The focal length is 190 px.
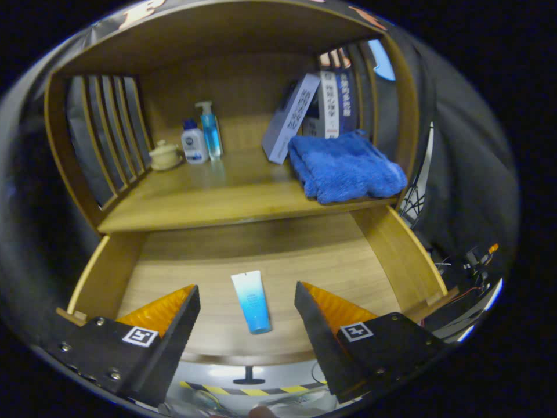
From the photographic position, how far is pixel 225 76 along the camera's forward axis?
15.51 inches

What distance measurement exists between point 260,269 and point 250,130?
443mm

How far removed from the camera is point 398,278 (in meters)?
0.259

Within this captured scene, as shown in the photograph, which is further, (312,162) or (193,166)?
(193,166)

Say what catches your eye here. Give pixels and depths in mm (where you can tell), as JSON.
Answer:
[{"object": "open drawer", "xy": [277, 255], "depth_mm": 343}, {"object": "counter", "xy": [219, 197], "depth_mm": 305}, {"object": "tube", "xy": [251, 302]}]

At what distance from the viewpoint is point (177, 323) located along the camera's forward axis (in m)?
0.073

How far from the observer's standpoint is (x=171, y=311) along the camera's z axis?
84 mm

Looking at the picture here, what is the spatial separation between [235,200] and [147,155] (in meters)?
0.368

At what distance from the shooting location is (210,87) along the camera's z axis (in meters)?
0.404

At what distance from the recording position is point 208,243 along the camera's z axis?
1.170ft

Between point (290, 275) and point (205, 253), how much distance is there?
0.166m

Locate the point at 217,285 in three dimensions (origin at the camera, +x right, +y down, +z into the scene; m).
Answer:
(-0.096, 0.146, 0.279)

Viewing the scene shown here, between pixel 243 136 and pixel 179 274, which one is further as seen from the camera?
pixel 243 136

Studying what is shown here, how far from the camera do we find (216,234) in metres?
0.379

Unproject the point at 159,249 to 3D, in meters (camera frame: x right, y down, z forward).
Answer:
(-0.243, 0.097, 0.327)

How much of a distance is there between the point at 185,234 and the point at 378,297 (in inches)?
16.19

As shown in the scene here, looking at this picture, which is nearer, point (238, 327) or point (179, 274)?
point (238, 327)

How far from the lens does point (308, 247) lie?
36.2 centimetres
